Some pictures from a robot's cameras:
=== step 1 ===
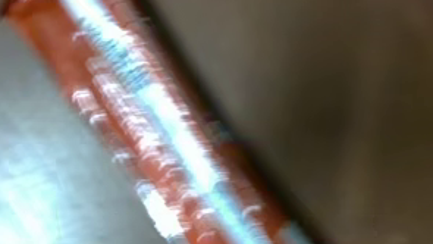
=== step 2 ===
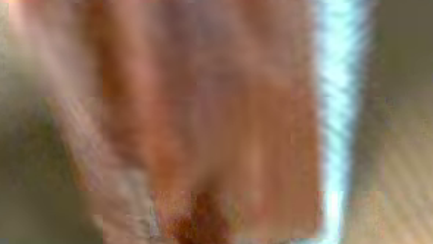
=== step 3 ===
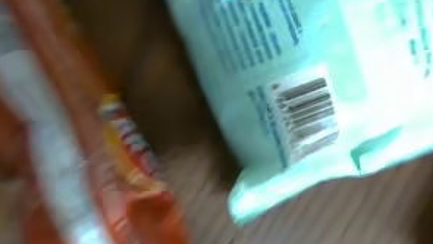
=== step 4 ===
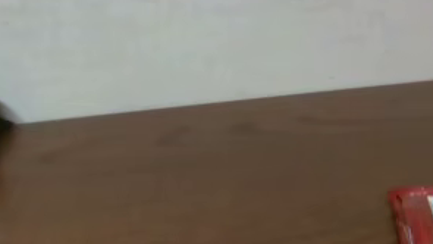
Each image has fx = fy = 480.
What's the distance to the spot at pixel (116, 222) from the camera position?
About 40.7 centimetres from the camera.
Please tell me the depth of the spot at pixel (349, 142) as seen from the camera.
Around 51.9 centimetres.
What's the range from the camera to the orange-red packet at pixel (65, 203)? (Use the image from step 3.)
Depth: 10.5 centimetres.
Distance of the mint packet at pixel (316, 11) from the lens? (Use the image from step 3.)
13.5 centimetres.
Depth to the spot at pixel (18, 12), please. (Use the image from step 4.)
It's 56.1 centimetres away.
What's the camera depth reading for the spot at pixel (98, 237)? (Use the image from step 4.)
About 38.8 centimetres.
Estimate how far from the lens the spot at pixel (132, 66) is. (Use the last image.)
About 60.6 centimetres.
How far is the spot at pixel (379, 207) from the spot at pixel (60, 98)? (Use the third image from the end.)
That's roughly 7.8 centimetres.
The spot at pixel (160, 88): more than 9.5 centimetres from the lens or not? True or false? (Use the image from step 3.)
True
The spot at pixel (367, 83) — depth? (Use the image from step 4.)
It's 65.9 centimetres away.
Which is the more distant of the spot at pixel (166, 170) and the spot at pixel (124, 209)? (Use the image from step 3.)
The spot at pixel (166, 170) is farther.
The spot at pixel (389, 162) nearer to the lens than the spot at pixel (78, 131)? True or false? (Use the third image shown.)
False
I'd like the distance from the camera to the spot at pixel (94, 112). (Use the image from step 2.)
It's roughly 7.2 centimetres from the lens.
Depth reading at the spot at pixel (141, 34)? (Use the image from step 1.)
Somewhere near 18.7 centimetres.
